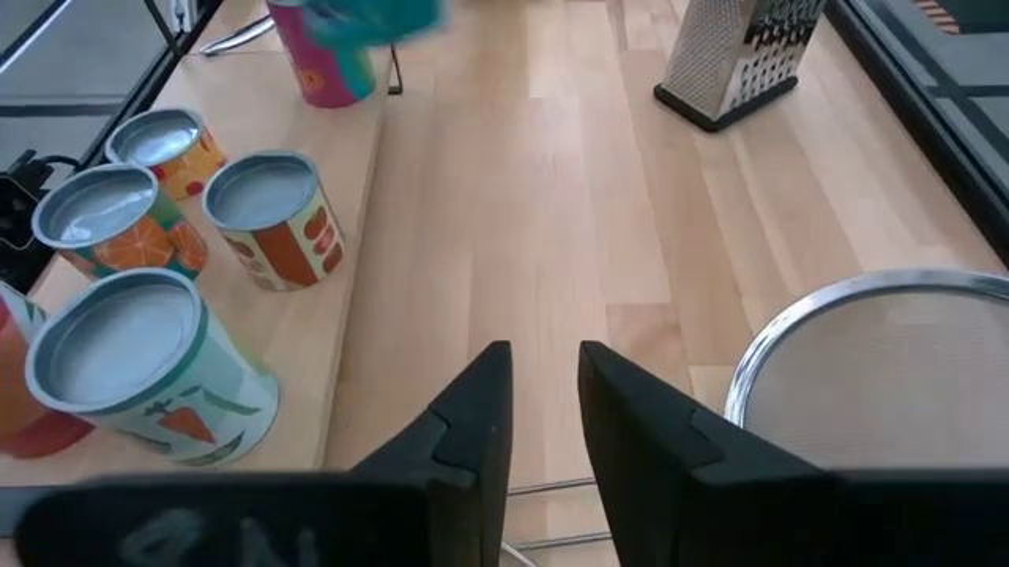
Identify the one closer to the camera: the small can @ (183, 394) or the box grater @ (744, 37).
The small can.
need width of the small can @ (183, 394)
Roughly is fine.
6 centimeters.
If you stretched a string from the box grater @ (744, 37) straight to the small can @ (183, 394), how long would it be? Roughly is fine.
44 centimeters.
